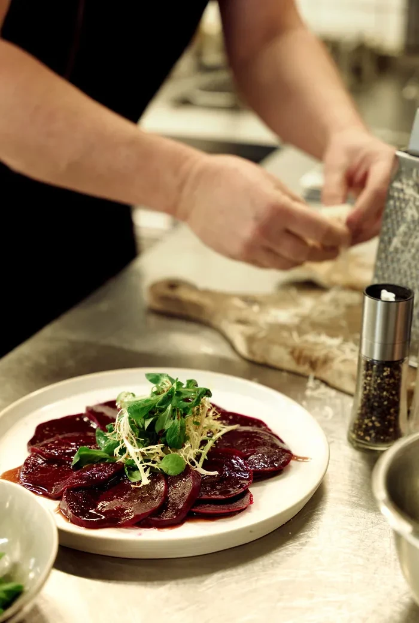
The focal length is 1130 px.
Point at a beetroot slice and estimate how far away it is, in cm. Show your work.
Location: (113, 502)
Edge pixels: (62, 511), (166, 495)
Apparent size = sqrt((166 - 62)^2 + (511 - 495)^2) = 105 px
Real size: about 7.5 cm
Distance from the camera = focal length * real size / apparent size = 1130 * 7.5 / 105 = 80.7 cm
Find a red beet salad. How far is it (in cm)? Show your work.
Location: (151, 457)
Edge pixels: (18, 471), (288, 448)
Apparent size = sqrt((288 - 18)^2 + (471 - 448)^2) = 271 px
Real size: about 20.0 cm
Distance from the camera = focal length * real size / apparent size = 1130 * 20.0 / 271 = 83.4 cm
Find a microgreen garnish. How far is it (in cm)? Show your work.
Location: (159, 431)
Edge pixels: (72, 463), (214, 408)
Apparent size = sqrt((214 - 72)^2 + (463 - 408)^2) = 152 px
Real size: about 11.3 cm
Distance from the camera = focal length * real size / apparent size = 1130 * 11.3 / 152 = 84.0 cm
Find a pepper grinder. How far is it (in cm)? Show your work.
Location: (383, 368)
Edge pixels: (374, 449), (390, 283)
Apparent size = sqrt((390 - 374)^2 + (449 - 283)^2) = 167 px
Real size: about 13.2 cm
Distance from the camera = focal length * real size / apparent size = 1130 * 13.2 / 167 = 89.3 cm
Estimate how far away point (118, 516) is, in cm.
80.0
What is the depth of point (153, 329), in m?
1.167
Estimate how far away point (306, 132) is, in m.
1.338
